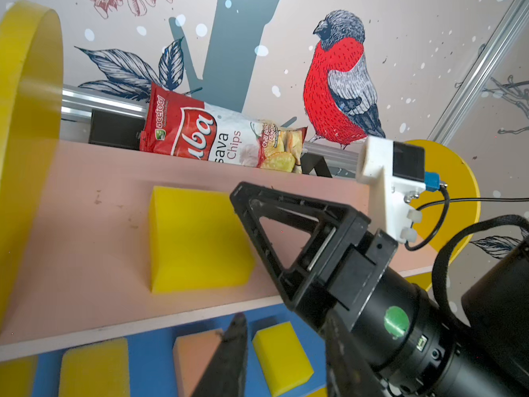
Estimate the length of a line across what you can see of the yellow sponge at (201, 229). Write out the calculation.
True size: about 8.2 cm
Edges: (200, 190), (203, 288)
Apparent size = sqrt((203 - 200)^2 + (288 - 190)^2) = 98 px
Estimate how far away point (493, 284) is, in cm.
15.1
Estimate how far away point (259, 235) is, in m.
0.174
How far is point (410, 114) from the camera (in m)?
0.706
